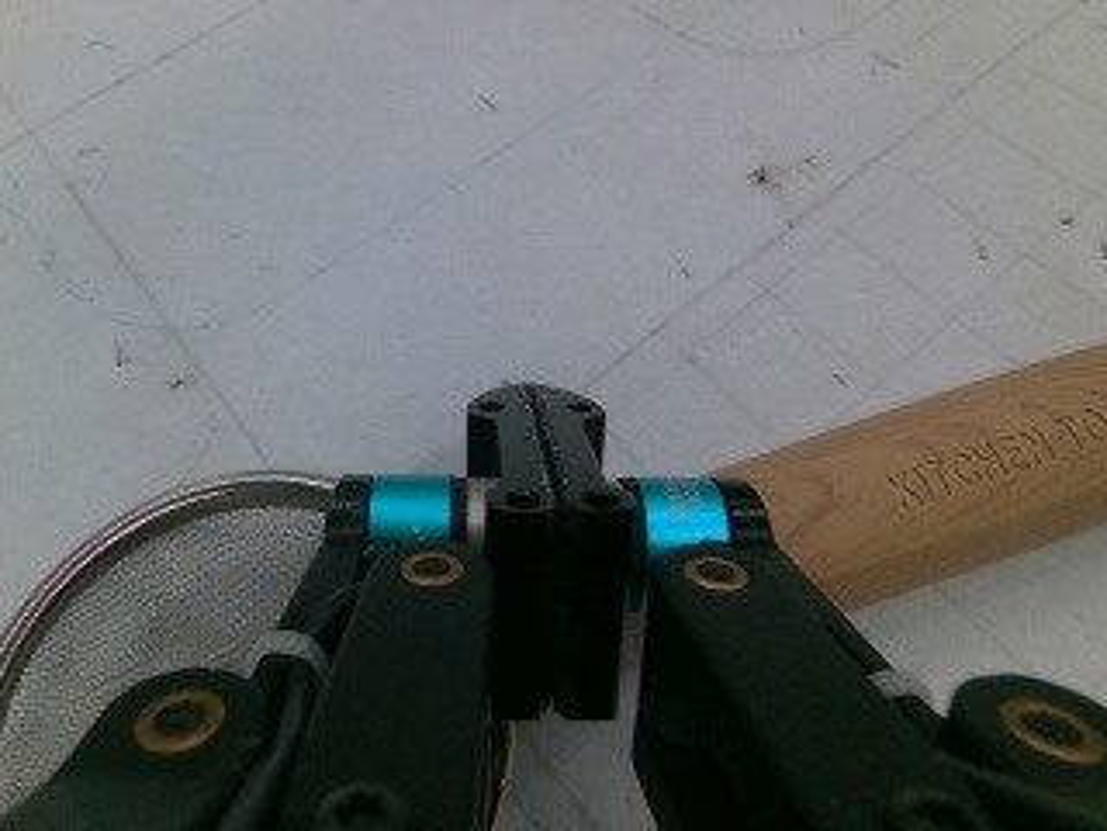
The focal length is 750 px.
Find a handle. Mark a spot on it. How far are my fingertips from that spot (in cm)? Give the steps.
Where the fingertips would meet: at (521, 465), depth ≈ 11.4 cm
Handle: at (966, 476), depth ≈ 9.8 cm
Ahead = object depth - fingertip depth = 9.8 - 11.4 = -1.6 cm
Right of the fingertips ≈ 5.7 cm
Down from the fingertips ≈ 0.0 cm
Total distance = sqrt(ahead^2 + right^2 + down^2) = sqrt((-1.6)^2 + 5.7^2 + 0.0^2) = 5.9 cm
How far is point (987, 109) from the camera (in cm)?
14.5
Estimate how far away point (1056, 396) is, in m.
0.103
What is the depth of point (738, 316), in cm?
12.9
